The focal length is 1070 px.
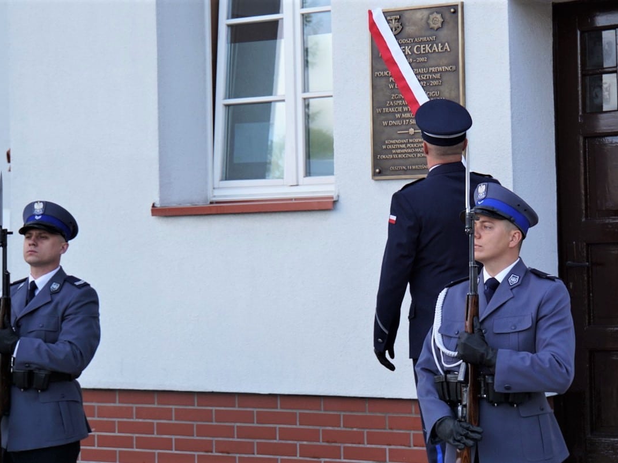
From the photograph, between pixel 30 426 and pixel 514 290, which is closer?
pixel 514 290

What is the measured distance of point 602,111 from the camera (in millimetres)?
5702

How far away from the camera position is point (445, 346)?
12.2 feet

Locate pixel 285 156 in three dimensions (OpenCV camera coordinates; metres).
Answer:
(-0.14, -0.45, 6.37)

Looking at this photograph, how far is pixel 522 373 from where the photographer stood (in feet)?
11.2

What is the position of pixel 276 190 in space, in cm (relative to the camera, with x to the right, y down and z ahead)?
(-20, -24, 636)

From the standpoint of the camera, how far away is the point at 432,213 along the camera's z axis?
4420 mm

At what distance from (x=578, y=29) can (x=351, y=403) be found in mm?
2369

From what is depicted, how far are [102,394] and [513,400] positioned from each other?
3461 millimetres

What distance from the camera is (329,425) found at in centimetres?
585

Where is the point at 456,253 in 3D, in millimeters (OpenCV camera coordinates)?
(610, 92, 4417)

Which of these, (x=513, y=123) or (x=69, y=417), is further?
(x=513, y=123)

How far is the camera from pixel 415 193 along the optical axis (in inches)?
176

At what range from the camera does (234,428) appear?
6.09 meters

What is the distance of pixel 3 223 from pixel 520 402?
257 centimetres

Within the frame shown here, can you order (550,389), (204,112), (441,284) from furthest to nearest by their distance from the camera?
(204,112), (441,284), (550,389)

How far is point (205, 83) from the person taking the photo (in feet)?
21.7

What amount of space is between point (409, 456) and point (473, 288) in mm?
2311

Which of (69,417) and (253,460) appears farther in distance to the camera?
(253,460)

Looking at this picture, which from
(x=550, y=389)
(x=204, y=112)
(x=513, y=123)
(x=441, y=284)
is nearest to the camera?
(x=550, y=389)

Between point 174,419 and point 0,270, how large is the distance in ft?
8.98

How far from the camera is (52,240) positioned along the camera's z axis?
4800 millimetres

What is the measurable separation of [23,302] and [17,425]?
1.81 ft
